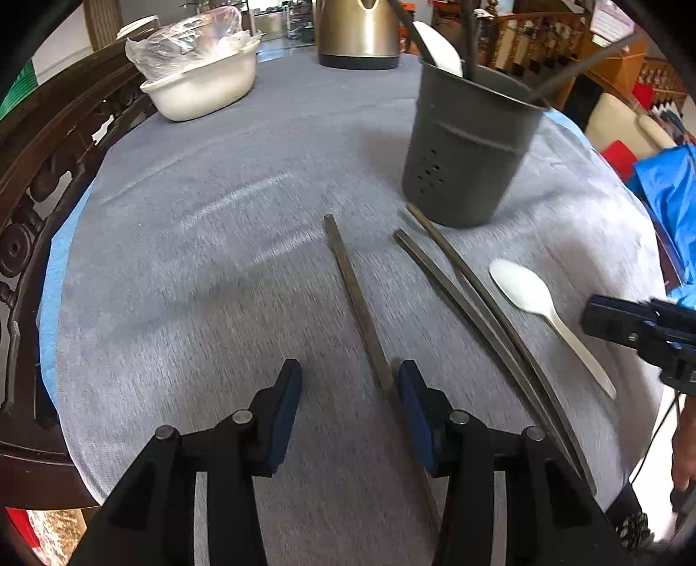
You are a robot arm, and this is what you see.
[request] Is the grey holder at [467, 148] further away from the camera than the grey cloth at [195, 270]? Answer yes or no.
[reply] No
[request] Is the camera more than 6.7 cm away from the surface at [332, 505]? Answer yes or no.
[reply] Yes
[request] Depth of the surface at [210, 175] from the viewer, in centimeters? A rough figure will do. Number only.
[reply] 19
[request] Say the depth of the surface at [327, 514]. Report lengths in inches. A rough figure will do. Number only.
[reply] 4
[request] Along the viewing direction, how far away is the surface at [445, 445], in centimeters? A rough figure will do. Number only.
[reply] 7
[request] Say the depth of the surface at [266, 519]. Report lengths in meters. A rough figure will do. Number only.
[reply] 0.09
